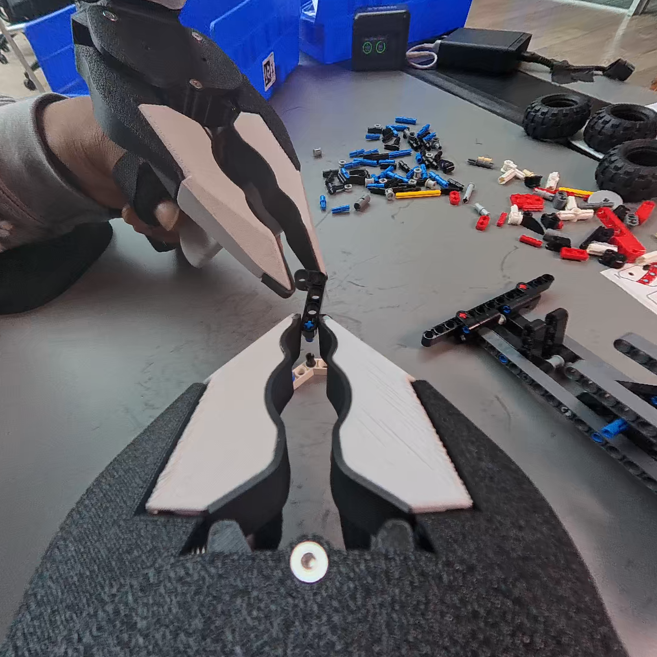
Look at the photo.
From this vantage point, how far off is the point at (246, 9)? Approximately 13.8 in.
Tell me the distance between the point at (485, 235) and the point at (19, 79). Best guess: 158.7 in.
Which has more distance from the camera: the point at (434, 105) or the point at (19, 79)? I'd go with the point at (19, 79).
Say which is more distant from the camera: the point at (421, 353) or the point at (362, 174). Probably the point at (362, 174).
